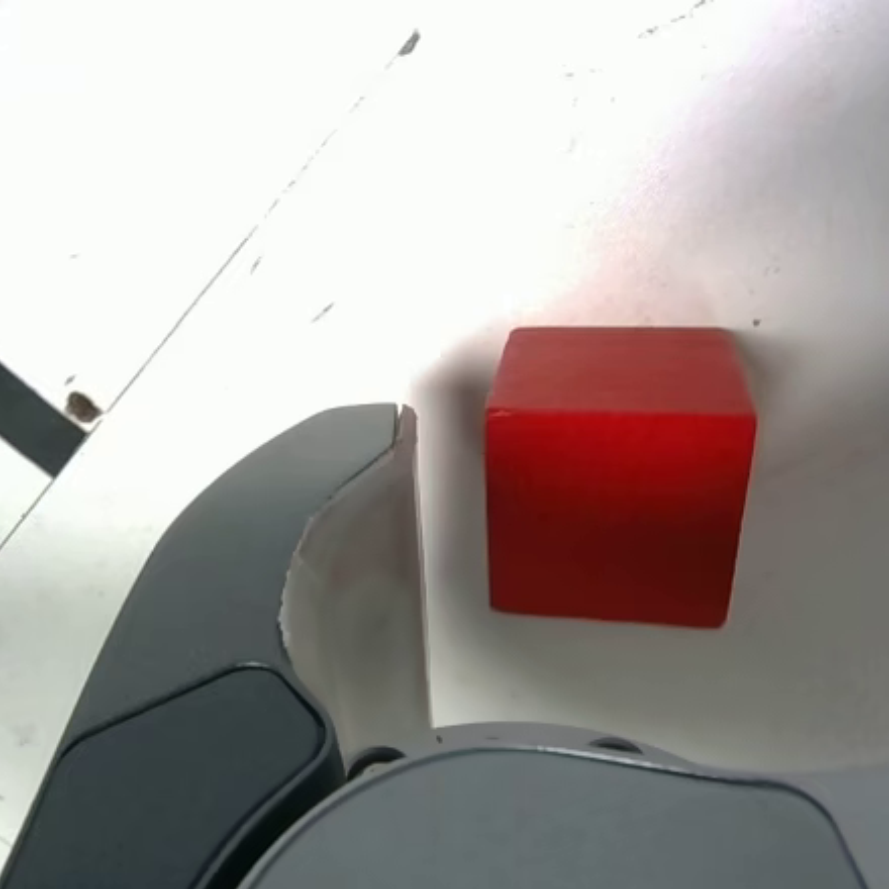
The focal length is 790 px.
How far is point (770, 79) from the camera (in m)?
0.125
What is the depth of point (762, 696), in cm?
18.8
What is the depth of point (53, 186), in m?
0.162
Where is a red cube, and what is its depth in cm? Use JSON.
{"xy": [621, 433], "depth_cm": 11.8}
